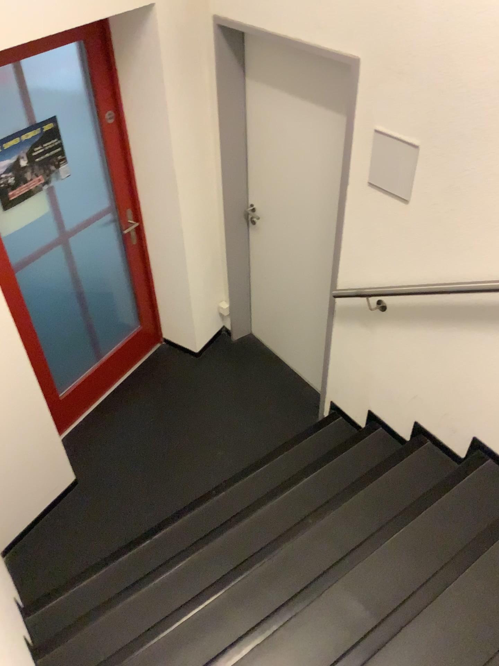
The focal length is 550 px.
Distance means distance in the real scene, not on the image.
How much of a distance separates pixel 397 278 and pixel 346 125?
654mm

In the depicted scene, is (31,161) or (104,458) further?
(104,458)

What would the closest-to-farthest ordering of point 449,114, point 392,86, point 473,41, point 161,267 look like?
point 473,41 < point 449,114 < point 392,86 < point 161,267

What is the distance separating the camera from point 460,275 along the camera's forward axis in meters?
2.02

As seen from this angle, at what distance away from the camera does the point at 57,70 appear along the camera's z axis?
2.47 m

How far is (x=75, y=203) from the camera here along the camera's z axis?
9.39 ft

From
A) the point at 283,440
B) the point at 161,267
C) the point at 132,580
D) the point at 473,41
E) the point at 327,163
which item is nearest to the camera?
the point at 473,41

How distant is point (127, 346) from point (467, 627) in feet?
8.54

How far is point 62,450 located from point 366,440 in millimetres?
1688

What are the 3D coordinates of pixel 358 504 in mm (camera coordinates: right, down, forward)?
(465, 754, 2324)

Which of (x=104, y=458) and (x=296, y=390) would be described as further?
(x=296, y=390)

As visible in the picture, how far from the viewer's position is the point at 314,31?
2123mm

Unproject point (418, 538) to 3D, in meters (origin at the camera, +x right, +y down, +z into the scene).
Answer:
(0.62, 0.78, 2.02)

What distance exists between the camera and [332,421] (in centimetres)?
313

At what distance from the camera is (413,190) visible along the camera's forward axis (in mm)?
2033

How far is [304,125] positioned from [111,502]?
214 cm

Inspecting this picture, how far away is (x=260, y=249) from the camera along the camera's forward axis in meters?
3.44

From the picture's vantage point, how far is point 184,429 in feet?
10.8

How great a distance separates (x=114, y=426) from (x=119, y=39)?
2.09 meters

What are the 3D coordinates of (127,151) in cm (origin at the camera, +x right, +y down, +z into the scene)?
(-65, -94, 296)

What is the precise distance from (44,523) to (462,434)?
209 centimetres

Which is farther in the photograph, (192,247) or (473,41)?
(192,247)

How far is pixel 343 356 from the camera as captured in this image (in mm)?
2875
